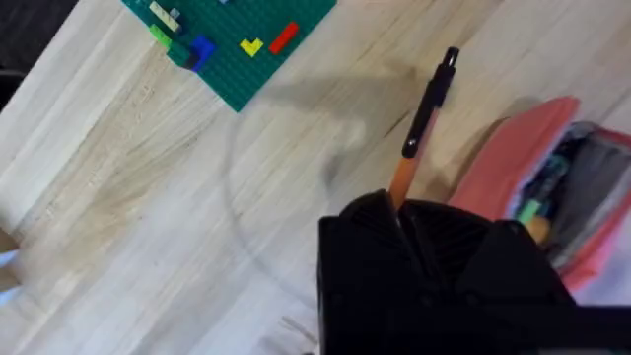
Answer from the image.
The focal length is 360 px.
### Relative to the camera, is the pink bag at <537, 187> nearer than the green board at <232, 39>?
yep

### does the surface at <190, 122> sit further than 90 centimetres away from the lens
nope

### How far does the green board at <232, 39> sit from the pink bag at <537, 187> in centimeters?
29.4 centimetres

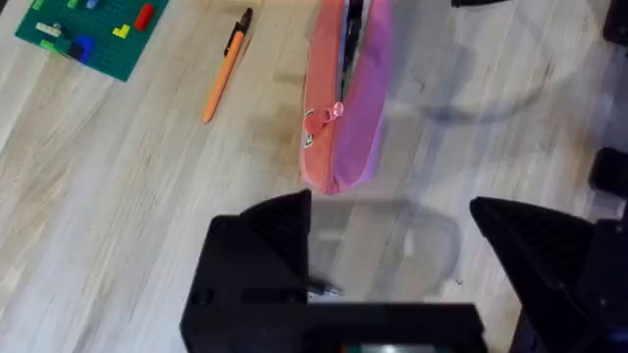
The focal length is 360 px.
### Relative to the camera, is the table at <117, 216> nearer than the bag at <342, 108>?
nope

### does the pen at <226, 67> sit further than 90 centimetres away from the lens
nope

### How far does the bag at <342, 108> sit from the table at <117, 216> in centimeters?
28.2 centimetres

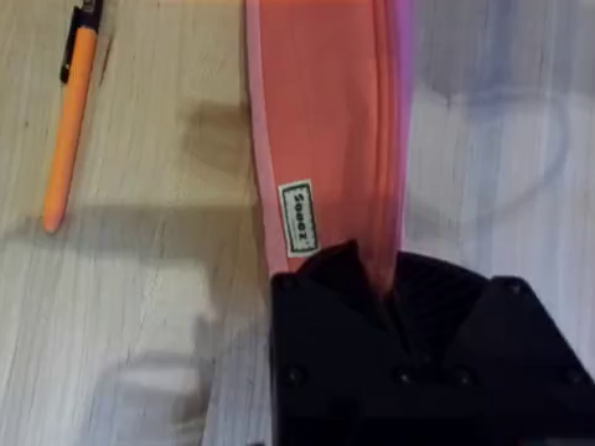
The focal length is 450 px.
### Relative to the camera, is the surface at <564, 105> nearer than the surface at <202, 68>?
nope

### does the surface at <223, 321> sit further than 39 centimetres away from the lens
nope

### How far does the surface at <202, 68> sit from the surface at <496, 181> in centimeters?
19.7 centimetres

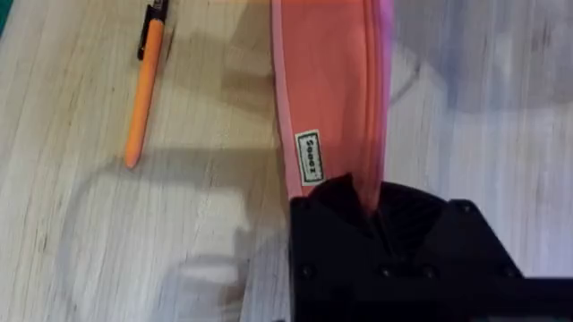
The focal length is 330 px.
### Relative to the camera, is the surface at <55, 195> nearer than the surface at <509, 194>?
yep

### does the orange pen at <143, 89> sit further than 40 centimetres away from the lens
nope

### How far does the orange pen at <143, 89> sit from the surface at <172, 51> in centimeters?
4.0 centimetres

